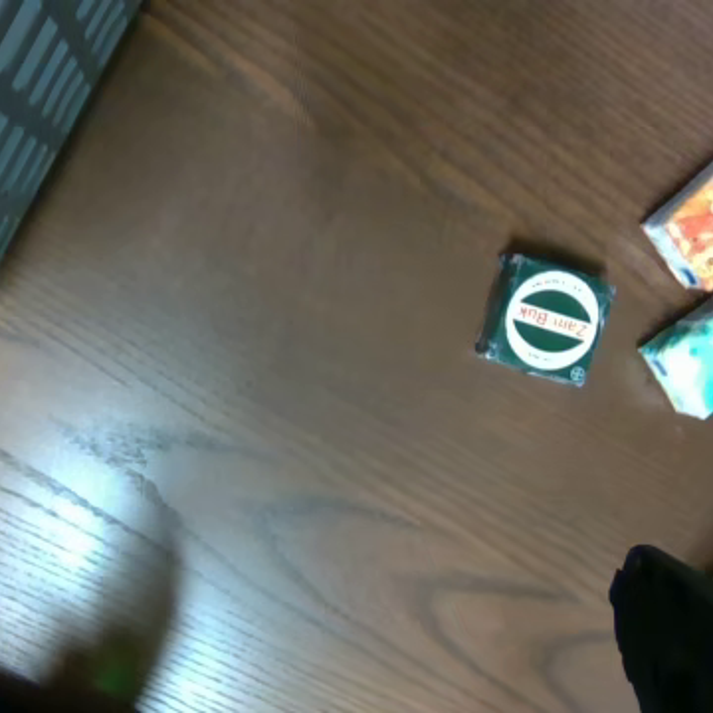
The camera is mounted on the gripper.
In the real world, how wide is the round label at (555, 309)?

5.4 centimetres

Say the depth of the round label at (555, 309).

36.3 centimetres

